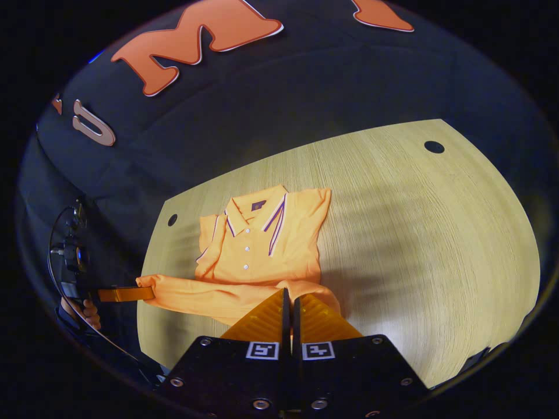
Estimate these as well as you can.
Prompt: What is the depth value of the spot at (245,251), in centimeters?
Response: 36.6 cm

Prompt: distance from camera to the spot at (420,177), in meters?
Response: 0.303 m

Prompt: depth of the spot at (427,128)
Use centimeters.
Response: 36.4 cm

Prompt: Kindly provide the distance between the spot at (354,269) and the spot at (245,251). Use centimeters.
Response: 21.4 cm

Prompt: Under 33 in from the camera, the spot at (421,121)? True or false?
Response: true

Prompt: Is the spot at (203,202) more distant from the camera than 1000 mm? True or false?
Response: false

